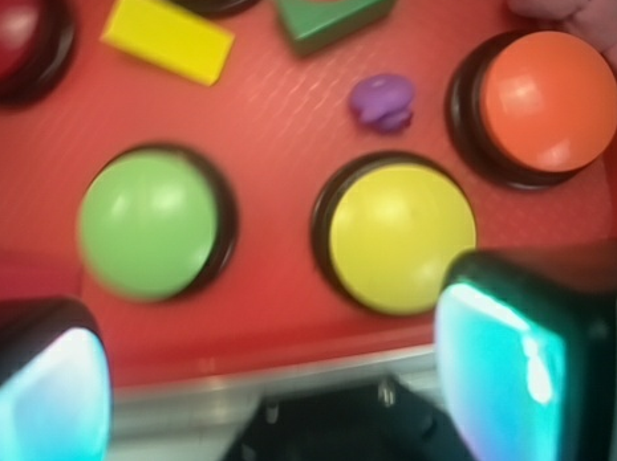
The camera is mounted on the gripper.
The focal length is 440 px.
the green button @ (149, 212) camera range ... 8 inches
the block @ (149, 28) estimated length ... 3 inches
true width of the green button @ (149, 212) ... 3 inches
